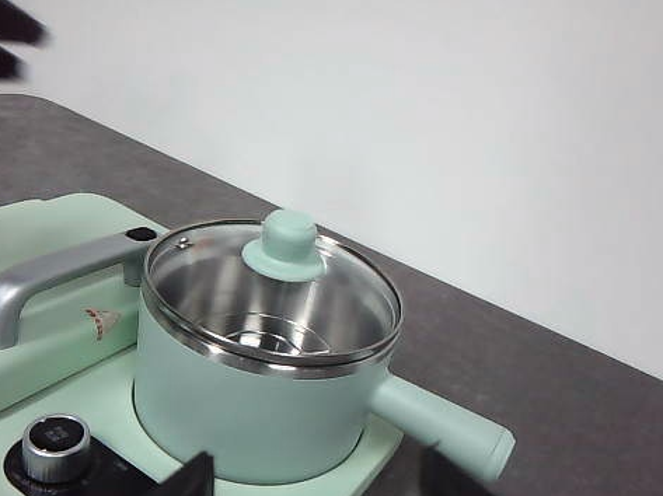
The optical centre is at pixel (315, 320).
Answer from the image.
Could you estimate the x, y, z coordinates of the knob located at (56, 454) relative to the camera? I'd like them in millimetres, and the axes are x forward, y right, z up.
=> [324, -132, -69]
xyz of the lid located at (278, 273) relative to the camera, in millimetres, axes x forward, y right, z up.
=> [351, -21, 26]
